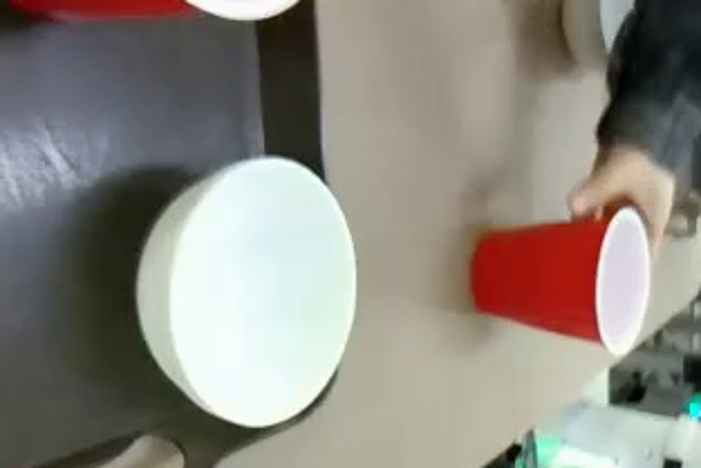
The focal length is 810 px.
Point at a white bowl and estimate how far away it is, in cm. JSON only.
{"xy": [249, 265], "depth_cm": 34.8}
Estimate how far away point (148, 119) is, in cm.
37.3
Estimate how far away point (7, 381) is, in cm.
32.3
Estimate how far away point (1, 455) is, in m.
0.32
